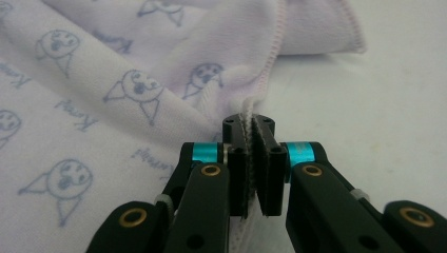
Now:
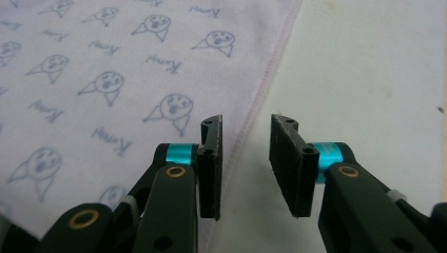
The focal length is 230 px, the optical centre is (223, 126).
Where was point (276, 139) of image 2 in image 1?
on the gripper
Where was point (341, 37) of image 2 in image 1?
out of view
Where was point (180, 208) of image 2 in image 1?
on the gripper
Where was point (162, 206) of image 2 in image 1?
on the gripper
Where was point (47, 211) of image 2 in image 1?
out of view
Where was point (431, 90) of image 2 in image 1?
out of view
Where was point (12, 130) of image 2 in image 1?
out of view
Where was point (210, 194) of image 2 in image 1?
on the gripper
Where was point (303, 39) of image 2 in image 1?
out of view
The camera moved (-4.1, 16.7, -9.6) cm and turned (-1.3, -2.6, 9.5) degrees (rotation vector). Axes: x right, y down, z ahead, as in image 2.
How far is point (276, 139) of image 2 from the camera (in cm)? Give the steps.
Same point in image 1: it moves with the camera, so can't triangulate
Estimated depth ≈ 9.0 cm
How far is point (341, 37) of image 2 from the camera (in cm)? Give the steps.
Same point in image 1: out of view, so can't triangulate
Estimated depth ≈ 15.0 cm
